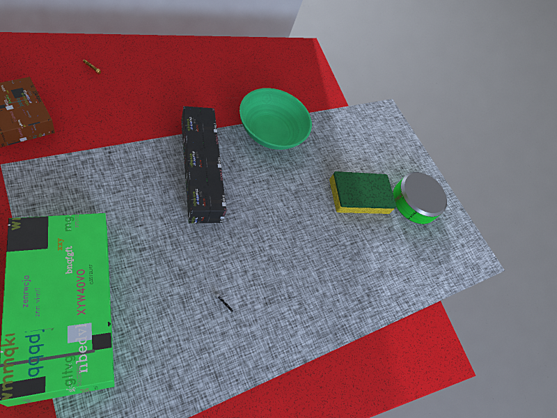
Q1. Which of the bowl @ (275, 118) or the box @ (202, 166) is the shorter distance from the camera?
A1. the box

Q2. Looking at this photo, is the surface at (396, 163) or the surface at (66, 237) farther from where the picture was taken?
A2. the surface at (396, 163)

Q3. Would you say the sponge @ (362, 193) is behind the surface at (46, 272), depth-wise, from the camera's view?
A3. yes

